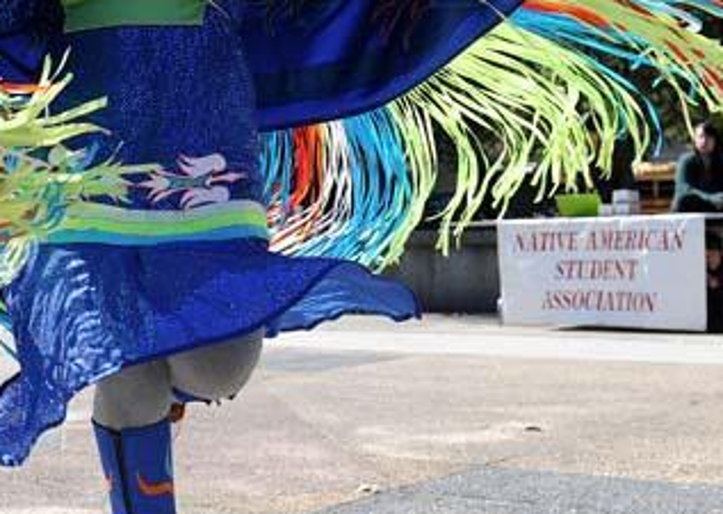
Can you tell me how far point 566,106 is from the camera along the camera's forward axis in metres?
3.53

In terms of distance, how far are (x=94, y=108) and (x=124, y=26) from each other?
33cm

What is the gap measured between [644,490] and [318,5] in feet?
5.69

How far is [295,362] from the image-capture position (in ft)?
25.4

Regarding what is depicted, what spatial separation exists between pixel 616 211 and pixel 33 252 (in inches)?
368

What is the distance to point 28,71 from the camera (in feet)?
10.4

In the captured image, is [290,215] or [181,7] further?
[290,215]

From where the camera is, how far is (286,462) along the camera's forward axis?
15.0 ft

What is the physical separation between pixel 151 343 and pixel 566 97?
1.48m

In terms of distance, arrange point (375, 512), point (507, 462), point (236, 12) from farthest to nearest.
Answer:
point (507, 462), point (375, 512), point (236, 12)

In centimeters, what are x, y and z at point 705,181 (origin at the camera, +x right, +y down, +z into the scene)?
(275, -61, 1088)

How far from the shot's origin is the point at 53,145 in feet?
8.81

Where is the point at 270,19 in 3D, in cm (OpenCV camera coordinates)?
(-23, -60, 338)

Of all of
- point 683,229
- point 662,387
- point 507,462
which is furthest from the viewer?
point 683,229

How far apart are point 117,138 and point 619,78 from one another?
1.35m

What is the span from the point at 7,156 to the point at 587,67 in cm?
158

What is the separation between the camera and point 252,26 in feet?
11.0

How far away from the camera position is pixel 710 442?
485 centimetres

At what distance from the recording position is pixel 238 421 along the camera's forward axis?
17.9 feet

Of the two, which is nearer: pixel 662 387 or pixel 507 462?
pixel 507 462

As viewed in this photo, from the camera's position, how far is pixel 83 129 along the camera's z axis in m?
2.60

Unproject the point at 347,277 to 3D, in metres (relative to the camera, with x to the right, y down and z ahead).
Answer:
(-0.03, 0.04, 2.89)

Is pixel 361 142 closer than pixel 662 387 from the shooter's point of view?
Yes
